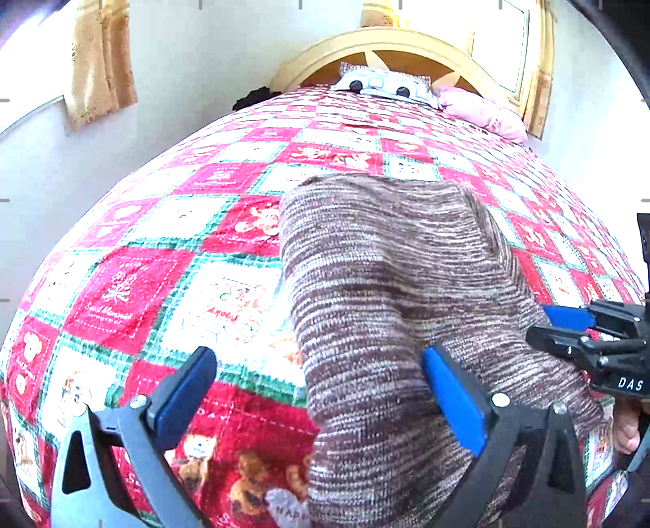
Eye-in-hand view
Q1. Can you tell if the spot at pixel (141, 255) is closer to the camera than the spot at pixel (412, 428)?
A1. No

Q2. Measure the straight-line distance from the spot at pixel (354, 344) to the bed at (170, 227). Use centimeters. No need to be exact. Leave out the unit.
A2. 20

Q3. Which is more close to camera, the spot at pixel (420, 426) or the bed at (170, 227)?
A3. spot at pixel (420, 426)

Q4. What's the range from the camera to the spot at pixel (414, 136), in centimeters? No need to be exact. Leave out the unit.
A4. 44

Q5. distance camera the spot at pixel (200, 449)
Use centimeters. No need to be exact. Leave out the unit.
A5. 9

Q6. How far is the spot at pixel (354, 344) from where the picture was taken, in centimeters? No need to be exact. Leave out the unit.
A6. 9

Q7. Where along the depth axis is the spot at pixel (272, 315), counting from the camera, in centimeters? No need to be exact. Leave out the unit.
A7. 15

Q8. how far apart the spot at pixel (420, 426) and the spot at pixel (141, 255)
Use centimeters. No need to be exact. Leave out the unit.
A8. 23

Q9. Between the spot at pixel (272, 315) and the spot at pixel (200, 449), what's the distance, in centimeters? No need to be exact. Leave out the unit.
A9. 9

